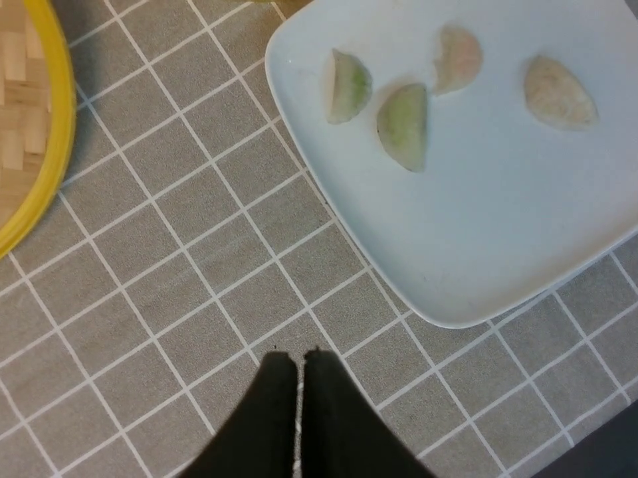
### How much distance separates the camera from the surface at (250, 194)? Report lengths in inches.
15.7 in

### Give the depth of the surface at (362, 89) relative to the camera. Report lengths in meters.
0.399 m

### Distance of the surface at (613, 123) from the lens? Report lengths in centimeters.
42.0 cm

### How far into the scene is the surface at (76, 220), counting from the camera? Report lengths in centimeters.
38.6 cm

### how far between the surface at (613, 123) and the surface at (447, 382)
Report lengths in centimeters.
20.8 cm

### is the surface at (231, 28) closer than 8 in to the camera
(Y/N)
N

